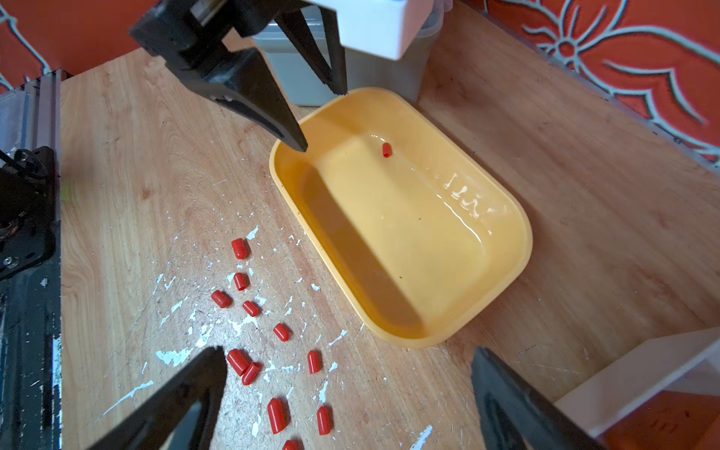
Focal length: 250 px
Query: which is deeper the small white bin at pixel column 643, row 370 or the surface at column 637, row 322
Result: The surface at column 637, row 322
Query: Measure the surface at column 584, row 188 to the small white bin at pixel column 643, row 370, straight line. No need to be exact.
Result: 19 cm
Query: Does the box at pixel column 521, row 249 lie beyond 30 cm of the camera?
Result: No
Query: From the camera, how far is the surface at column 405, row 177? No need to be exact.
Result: 32 cm
